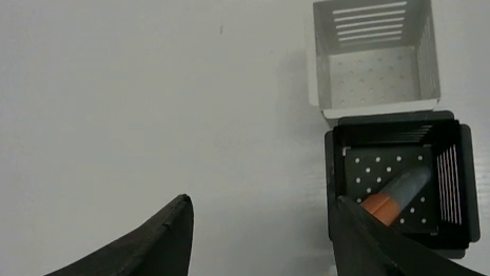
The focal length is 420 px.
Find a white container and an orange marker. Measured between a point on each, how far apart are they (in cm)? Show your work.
White container: at (373, 13), depth ≈ 29.3 cm
Orange marker: at (394, 192), depth ≈ 28.6 cm
Difference in the image plane ≈ 12.7 cm
Depth difference = 29.3 − 28.6 = 0.7 cm
Straight-line distance = √(difference in the image plane² + depth difference²) = √(12.7² + 0.7²) = 12.7 cm
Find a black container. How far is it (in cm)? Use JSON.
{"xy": [452, 171], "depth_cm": 26.6}
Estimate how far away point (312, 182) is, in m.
0.364
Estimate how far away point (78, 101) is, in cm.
43.1
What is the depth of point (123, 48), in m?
0.427
